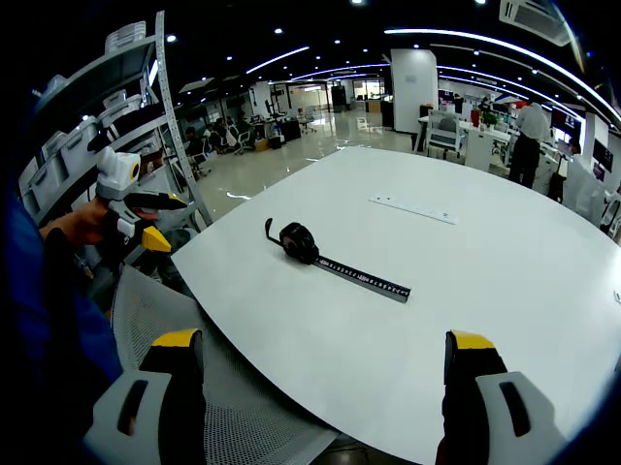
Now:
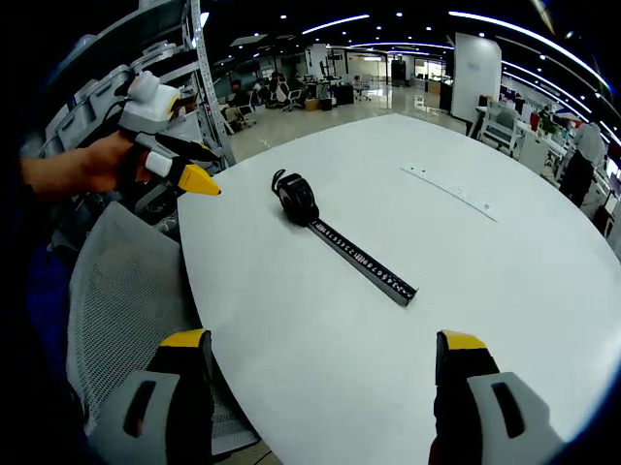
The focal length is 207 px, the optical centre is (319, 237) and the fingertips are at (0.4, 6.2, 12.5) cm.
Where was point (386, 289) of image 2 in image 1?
[388, 294]
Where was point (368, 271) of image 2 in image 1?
[371, 286]
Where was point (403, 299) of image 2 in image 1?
[403, 297]
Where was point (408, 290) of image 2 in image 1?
[404, 290]
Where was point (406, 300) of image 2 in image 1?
[405, 298]
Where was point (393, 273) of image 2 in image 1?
[390, 282]
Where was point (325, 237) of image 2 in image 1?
[329, 269]
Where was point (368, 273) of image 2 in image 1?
[371, 287]
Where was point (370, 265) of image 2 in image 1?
[371, 281]
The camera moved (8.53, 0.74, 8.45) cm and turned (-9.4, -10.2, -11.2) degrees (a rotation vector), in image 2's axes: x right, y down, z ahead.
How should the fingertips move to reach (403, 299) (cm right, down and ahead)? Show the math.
In image 1: (403, 297)
Lens distortion: small
With the camera's turn undone = (403, 297) rotated by (9.4, 10.2, 11.2) degrees = (434, 285)
Shift in x = 434 − 403 = 31 px
Pixels from centre = 434 − 319 = 115 px
Depth = (focal length × move right − pixels from centre × move ahead) / shift = (207 × 8.53 − 115 × 8.45) / 31 = (1765.71 − 971.75) / 31 = 793.96 / 31 = 25.6 cm
Right of the camera ≈ 11.6 cm
Down from the camera ≈ 8.4 cm
Offset = (right, down, depth) − fingertips = (11.6, 8.4, 25.6) − (0.4, 6.2, 12.5) = (11.2, 2.2, 13.1) cm
Would the fingertips close on that exact spot? no
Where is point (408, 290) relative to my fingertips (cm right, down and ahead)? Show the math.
In image 1: (404, 290)
Lens distortion: small
With the camera's turn undone = (404, 290) rotated by (9.4, 10.2, 11.2) degrees = (437, 278)
Shift in x = 437 − 408 = 29 px
Pixels from centre = 437 − 319 = 118 px
Depth = (focal length × move right − pixels from centre × move ahead) / shift = (207 × 8.53 − 118 × 8.45) / 29 = (1765.71 − 997.1) / 29 = 768.61 / 29 = 26.5 cm
Right of the camera ≈ 12.5 cm
Down from the camera ≈ 7.4 cm
Offset = (right, down, depth) − fingertips = (12.5, 7.4, 26.5) − (0.4, 6.2, 12.5) = (12.1, 1.2, 14.0) cm
Would the fingertips close on that exact spot? no
